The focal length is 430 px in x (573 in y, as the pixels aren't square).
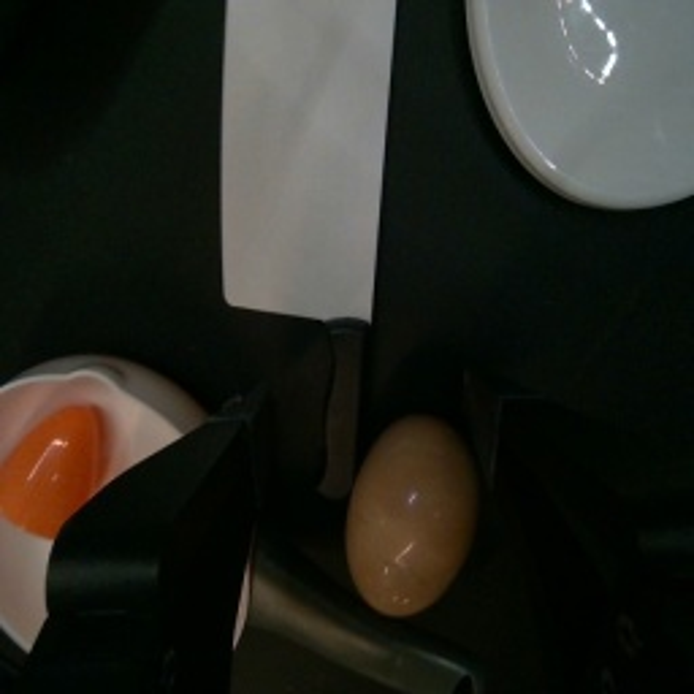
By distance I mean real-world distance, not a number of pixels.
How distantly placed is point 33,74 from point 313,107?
0.305ft

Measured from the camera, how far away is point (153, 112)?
0.14m

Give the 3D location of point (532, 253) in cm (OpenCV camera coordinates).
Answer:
(5.8, -2.2, 13.3)

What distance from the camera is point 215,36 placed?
0.13m

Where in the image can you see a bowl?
(136, 421)

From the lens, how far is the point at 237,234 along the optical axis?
14.1cm

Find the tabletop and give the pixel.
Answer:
(540, 299)

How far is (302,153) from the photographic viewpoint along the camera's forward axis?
0.13 meters

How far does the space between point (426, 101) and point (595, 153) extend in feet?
0.16

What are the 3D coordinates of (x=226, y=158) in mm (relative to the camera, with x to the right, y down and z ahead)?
(-39, -44, 135)

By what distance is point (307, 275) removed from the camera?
141 mm

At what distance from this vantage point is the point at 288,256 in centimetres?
14.0

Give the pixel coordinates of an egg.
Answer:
(410,511)

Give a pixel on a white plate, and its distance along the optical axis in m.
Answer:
[589,98], 0.113 m

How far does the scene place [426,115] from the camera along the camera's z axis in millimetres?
126

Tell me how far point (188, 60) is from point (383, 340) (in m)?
0.09

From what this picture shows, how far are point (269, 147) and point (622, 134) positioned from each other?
0.328 ft

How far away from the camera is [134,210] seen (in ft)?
0.47
